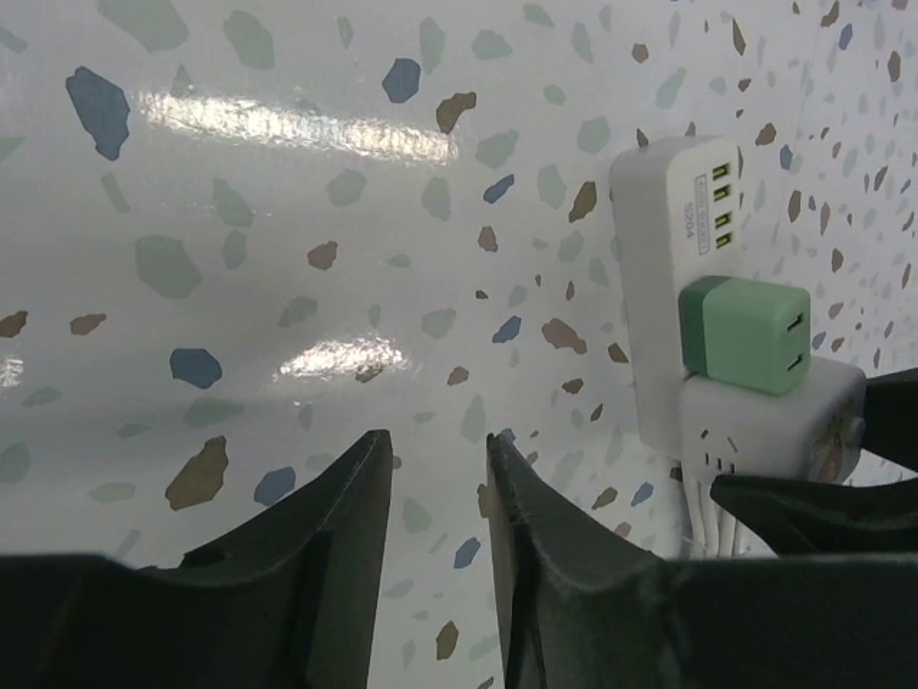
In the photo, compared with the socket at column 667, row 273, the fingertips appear lower.
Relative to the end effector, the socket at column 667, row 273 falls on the right.
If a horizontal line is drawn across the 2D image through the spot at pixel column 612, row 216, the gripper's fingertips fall below it.
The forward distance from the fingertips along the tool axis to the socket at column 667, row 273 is 0.105 m.
